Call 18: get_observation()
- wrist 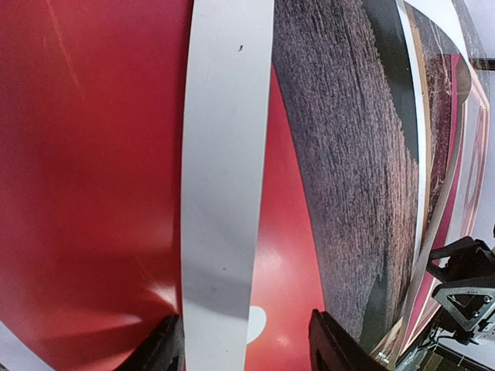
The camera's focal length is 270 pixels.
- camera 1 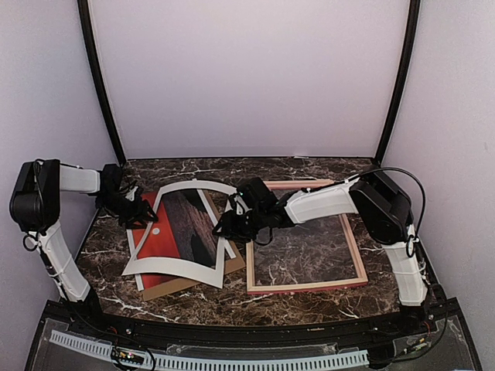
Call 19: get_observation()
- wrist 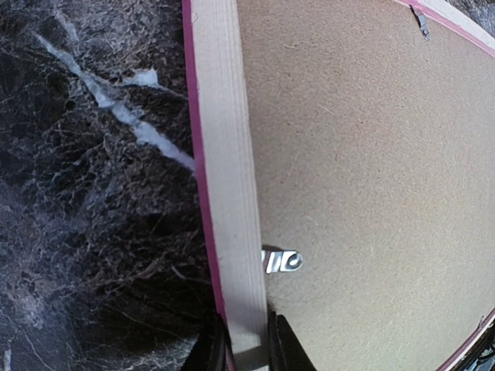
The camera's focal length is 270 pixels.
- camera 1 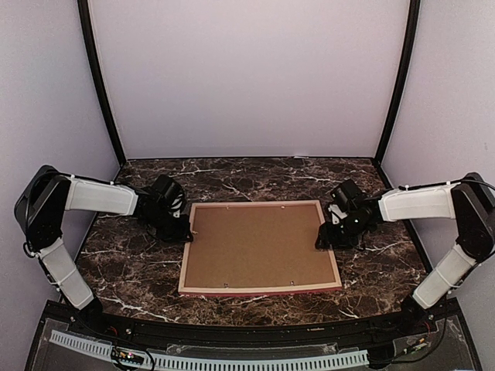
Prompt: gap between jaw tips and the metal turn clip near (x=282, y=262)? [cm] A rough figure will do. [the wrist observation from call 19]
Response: roughly 3 cm

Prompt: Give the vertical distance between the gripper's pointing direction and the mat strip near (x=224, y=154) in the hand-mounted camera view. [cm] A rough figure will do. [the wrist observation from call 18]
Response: Jog 6 cm up.

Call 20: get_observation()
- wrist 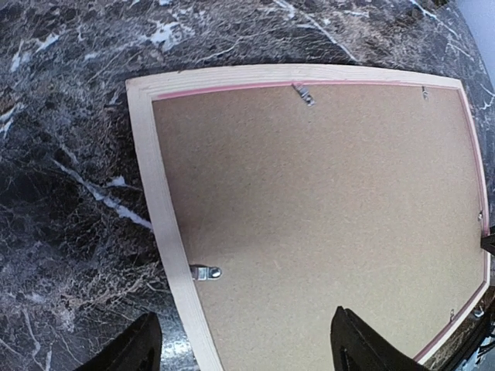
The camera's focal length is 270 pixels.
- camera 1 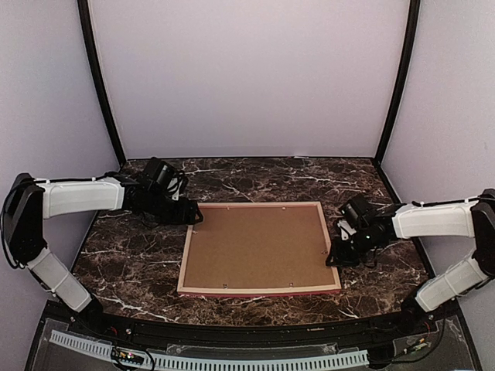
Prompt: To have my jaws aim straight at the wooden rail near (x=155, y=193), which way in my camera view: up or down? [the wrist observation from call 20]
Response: Shift up, then it points at the wooden rail near (x=155, y=193).

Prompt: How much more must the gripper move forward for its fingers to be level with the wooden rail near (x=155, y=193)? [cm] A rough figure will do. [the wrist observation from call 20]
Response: Roughly 7 cm ahead of the tips.

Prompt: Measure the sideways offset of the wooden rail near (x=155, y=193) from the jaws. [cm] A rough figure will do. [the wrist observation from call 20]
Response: Close to 5 cm to the left.

